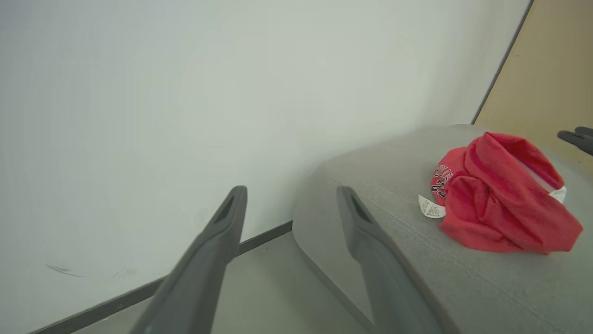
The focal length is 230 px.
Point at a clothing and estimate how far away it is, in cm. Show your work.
Position in the image: (500, 208)
Edges: (504, 252), (510, 135)
Size in the image = √((510 - 504)² + (252 - 135)²) = 117 px
Actual size ≈ 17.0 cm
Depth = focal length · actual size / size in the image = 230 · 17.0 / 117 = 33.4 cm
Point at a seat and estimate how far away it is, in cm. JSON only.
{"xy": [463, 287], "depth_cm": 30.7}
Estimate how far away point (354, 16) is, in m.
0.493
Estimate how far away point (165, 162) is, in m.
0.405
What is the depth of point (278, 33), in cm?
41.3
